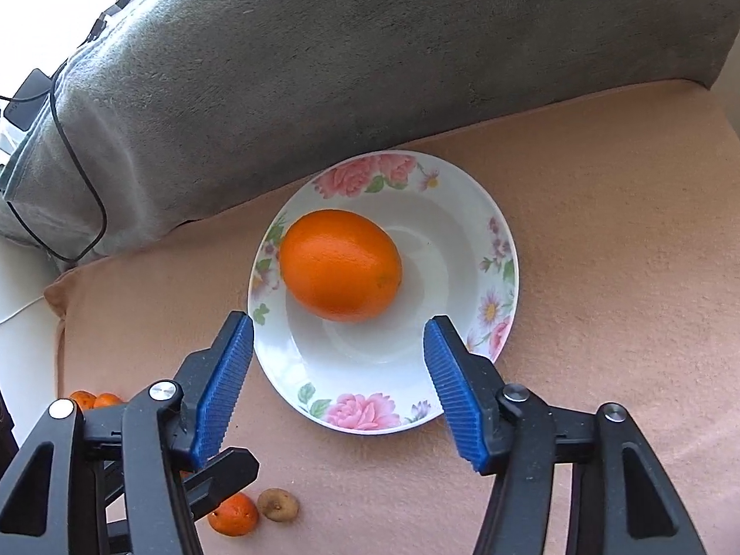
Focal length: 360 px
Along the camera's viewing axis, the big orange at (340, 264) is 19.1 centimeters out.
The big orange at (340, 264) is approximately 7.3 centimeters in width.
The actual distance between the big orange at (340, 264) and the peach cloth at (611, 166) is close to 18.7 centimeters.
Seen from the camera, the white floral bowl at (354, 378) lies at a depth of 21.3 centimeters.
